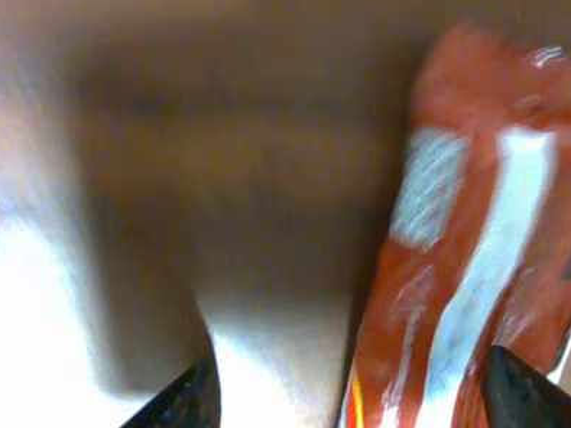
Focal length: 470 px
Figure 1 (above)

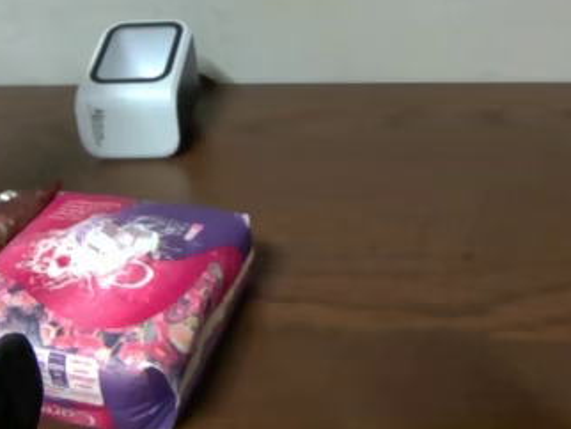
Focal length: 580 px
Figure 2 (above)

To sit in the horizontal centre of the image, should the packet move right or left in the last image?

Right

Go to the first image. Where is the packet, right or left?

Right

